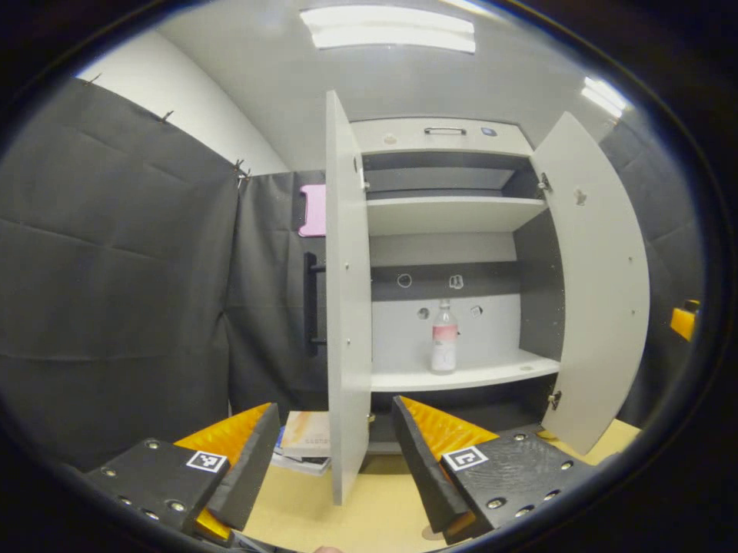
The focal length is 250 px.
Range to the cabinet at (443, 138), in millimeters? 549 mm
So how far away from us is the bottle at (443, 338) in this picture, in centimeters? 56.9 cm
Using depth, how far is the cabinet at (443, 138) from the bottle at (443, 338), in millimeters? 589 mm
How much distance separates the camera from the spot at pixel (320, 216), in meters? 1.162 m
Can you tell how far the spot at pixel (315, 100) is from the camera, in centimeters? 173.0 cm
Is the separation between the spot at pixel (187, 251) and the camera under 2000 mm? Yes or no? Yes
